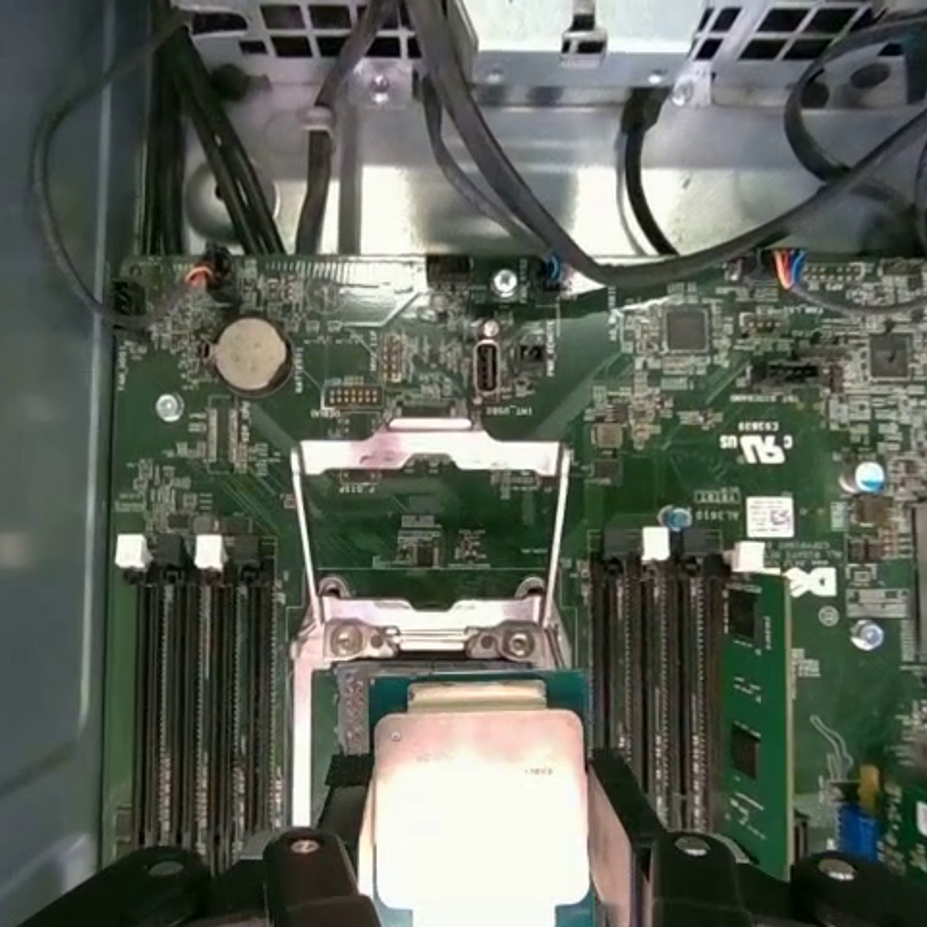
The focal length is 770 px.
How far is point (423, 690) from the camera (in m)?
0.16
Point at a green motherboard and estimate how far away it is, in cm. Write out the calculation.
Pixel: (742, 420)
Edge pixels: (153, 557), (914, 570)
Span in the image = √((914 - 153)² + (570 - 557)²) = 761 px
True span ≈ 20.7 cm
Distance = focal length × true span / span in the image = 770 × 20.7 / 761 = 20.9 cm
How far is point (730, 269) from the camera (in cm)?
21.9
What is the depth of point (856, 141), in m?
0.24
